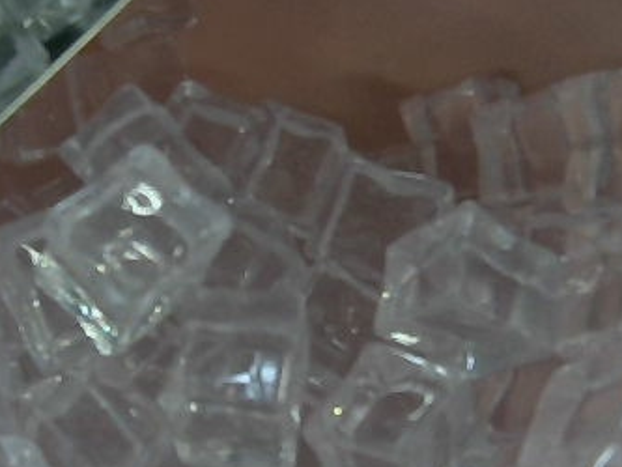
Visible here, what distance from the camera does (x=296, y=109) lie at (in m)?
0.222

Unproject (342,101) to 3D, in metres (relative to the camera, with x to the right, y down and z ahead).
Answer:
(0.008, -0.033, 0.220)

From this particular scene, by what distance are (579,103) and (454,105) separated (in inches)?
1.27

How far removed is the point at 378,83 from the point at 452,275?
6.8 cm

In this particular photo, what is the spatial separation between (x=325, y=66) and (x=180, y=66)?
0.037 meters

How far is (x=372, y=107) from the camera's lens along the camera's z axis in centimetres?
22.0

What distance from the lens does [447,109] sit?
0.691 ft

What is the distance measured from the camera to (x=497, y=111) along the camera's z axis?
19.9cm

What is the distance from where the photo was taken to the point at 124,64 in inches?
8.41

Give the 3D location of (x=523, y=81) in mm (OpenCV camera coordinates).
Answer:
(49, -35, 206)

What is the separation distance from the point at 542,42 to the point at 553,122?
2.0cm

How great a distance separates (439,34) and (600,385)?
96mm

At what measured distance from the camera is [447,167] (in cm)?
20.6

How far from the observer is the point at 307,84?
22.1 cm

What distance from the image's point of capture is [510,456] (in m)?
0.154

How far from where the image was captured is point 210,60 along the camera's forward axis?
222 mm

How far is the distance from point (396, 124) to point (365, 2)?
0.031 metres

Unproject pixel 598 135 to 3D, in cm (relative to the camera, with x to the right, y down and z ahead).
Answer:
(5.8, -2.0, 18.1)
